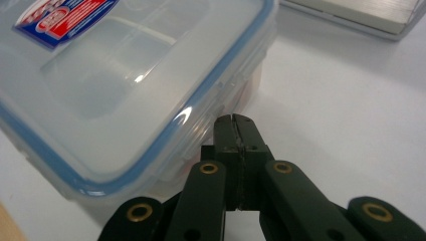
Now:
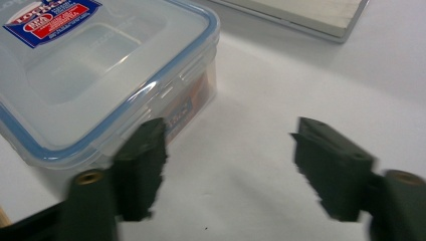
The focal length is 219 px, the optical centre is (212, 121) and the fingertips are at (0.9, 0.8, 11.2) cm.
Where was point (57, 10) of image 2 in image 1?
[73, 2]
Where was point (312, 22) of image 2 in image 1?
[363, 16]
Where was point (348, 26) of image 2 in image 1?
[409, 21]
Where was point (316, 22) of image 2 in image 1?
[368, 16]
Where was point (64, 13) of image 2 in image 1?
[82, 5]
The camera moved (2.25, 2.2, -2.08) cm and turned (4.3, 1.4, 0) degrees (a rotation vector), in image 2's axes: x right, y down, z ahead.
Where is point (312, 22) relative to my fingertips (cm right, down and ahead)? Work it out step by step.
In image 1: (363, 16)
Lens distortion: small
Corrected for the turn = (363, 16) rotated by (-4.3, -1.4, 0) degrees = (351, 37)
Disparity in x = 351 − 312 = 39 px
Pixels from centre = 351 − 212 = 139 px
Depth = (focal length × move right − pixels from centre × move ahead) / disparity = (219 × 2.25 − 139 × (-2.08)) / 39 = (492.75 − (-289.12)) / 39 = 781.87 / 39 = 20.0 cm
Right of the camera ≈ 9.4 cm
Down from the camera ≈ -9.1 cm
Offset = (right, down, depth) − fingertips = (9.4, -9.1, 20.0) − (0.9, 0.8, 11.2) = (8.5, -9.9, 8.8) cm
Between the fingers? no
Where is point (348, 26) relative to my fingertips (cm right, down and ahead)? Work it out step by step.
In image 1: (409, 21)
Lens distortion: small
Corrected for the turn = (409, 21) rotated by (-4.3, -1.4, 0) degrees = (394, 42)
Disparity in x = 394 − 348 = 46 px
Pixels from centre = 394 − 212 = 182 px
Depth = (focal length × move right − pixels from centre × move ahead) / disparity = (219 × 2.25 − 182 × (-2.08)) / 46 = (492.75 − (-378.56)) / 46 = 871.31 / 46 = 18.9 cm
Right of the camera ≈ 11.9 cm
Down from the camera ≈ -8.3 cm
Offset = (right, down, depth) − fingertips = (11.9, -8.3, 18.9) − (0.9, 0.8, 11.2) = (11.0, -9.1, 7.7) cm
Between the fingers? no
